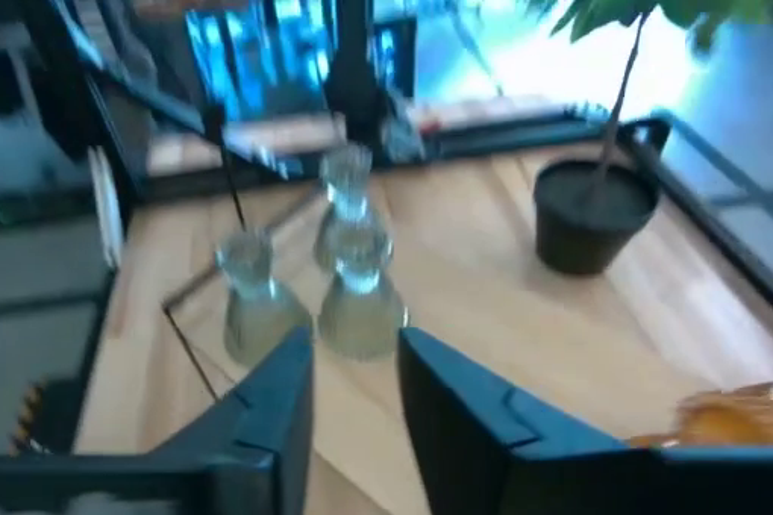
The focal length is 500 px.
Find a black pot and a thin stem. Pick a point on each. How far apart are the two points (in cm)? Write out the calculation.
Black pot: pixel (591, 212), depth ≈ 51.4 cm
Thin stem: pixel (632, 55), depth ≈ 42.3 cm
Gap in the image plane ≈ 12.6 cm
Depth gap = 51.4 − 42.3 = 9.1 cm
Straight-line distance = √(gap in the image plane² + depth gap²) = √(12.6² + 9.1²) = 15.5 cm
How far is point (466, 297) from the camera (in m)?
0.381
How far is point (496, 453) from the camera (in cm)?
6.5
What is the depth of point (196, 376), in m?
0.533
